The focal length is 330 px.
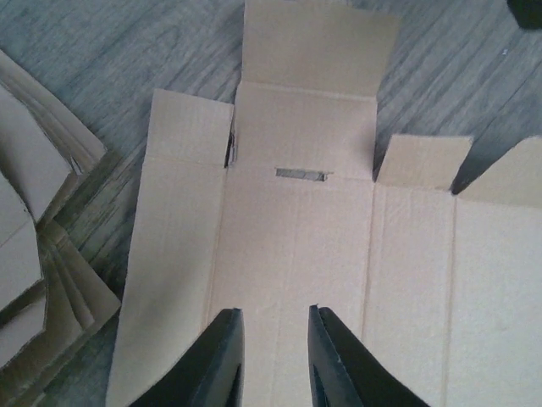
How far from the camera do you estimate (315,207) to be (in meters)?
0.207

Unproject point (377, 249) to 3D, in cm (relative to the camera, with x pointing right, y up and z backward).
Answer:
(6.3, -2.6, -20.2)

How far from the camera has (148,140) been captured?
0.214 meters

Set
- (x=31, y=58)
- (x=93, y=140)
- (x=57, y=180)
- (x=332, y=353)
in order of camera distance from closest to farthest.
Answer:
(x=332, y=353) < (x=57, y=180) < (x=93, y=140) < (x=31, y=58)

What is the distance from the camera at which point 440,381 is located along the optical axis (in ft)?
0.632

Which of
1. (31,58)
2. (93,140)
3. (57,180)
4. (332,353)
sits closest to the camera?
(332,353)

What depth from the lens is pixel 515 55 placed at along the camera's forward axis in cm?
21.5

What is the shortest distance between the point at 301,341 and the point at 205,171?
0.120 meters

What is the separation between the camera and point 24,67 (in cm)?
22.2

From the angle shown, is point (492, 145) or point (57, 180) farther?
point (492, 145)

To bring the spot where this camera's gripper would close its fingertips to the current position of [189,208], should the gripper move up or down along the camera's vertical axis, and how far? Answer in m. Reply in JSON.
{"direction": "up", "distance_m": 0.034}

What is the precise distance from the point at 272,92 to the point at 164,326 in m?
0.161

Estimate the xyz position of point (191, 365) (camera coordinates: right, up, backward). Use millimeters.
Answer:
(-15, -29, -60)

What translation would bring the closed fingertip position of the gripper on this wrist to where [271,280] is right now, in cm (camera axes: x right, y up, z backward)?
(-0.2, -1.0, -10.7)

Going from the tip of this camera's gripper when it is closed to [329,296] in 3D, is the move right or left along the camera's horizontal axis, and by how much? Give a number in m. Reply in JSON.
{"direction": "right", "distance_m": 0.032}

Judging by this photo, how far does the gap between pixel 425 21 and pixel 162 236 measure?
0.222 m

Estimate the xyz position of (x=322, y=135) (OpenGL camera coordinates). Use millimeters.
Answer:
(31, 45, -212)

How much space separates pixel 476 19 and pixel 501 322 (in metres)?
0.195

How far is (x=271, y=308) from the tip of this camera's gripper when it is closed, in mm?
109

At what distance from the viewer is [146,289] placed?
203 mm

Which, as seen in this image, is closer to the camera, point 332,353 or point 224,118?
point 332,353

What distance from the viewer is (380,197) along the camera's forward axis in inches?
8.11

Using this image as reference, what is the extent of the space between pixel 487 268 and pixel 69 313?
238 millimetres

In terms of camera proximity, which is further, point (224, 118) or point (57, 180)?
point (224, 118)

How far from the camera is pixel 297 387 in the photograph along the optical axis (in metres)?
0.195

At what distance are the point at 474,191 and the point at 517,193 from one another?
28mm

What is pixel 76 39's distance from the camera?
0.734ft
